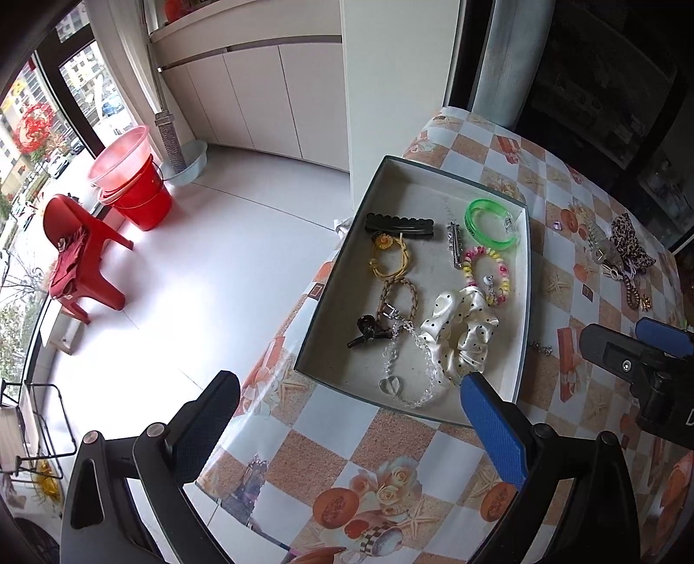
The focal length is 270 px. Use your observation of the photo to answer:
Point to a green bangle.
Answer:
(470, 225)

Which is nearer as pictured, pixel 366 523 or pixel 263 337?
pixel 366 523

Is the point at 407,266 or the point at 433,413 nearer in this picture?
the point at 433,413

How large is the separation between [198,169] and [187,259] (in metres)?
0.55

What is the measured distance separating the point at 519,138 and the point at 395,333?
508 mm

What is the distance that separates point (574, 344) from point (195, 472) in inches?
15.05

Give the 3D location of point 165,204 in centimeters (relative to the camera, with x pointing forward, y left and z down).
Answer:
(105.8, 92.9, -46.4)

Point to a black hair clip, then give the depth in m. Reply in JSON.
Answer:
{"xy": [399, 225], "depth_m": 0.299}

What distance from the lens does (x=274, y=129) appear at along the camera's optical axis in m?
0.93

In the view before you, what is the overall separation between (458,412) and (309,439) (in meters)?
0.15

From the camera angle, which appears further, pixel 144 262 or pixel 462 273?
pixel 144 262

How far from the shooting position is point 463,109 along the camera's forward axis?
0.44 meters

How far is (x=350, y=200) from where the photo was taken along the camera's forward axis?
1.04 meters

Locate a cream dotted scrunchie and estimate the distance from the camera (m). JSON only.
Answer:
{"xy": [459, 329], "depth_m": 0.226}

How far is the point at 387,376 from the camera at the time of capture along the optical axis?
0.805 ft

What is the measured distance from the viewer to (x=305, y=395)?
24.3cm

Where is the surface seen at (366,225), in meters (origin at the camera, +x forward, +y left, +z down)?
(0.299, -0.019, -0.081)

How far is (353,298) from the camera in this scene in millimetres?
273

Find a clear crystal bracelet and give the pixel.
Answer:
[423,353]

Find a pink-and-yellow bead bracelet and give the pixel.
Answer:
(505, 277)

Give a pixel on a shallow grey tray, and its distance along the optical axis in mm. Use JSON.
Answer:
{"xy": [326, 303], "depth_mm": 252}

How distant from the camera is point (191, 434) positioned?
6.6 centimetres

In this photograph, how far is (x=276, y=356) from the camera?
0.27 metres
